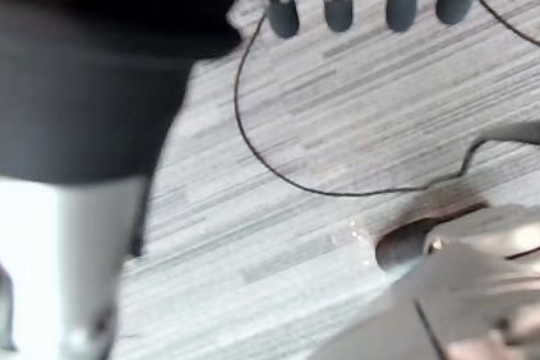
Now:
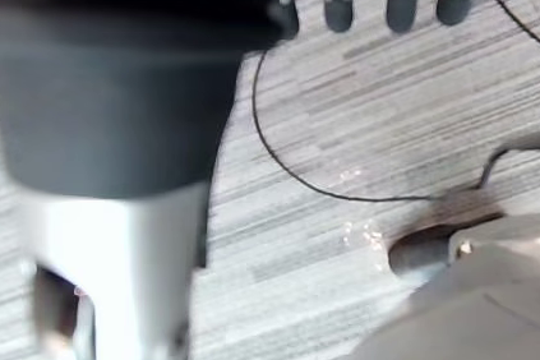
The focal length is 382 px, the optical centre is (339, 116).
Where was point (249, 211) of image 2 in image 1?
[236, 213]
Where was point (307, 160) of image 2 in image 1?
[292, 160]
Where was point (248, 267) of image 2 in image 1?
[238, 269]
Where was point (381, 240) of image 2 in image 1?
[367, 236]
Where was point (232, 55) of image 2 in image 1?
moved
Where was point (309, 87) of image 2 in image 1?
[290, 87]
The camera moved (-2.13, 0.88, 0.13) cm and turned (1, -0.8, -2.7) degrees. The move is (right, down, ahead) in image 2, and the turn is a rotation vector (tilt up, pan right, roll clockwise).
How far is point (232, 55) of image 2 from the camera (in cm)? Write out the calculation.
In image 1: it moved, so can't triangulate
Depth by eye ≈ 7.0 cm
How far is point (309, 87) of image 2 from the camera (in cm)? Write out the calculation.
In image 1: (290, 87)
Lens distortion: small
Corrected for the turn = (290, 87) rotated by (-1, 0.8, 2.7) degrees = (297, 92)
Parallax in x = 297 − 309 = -12 px
Pixels from centre = 297 − 339 = -42 px
Depth = (focal length × move right − pixels from centre × move ahead) / parallax = (382 × (-2.13) − (-42) × 0.13) / (-12) = (-813.66 − (-5.46)) / (-12) = -808.2 / (-12) = 67.4 cm
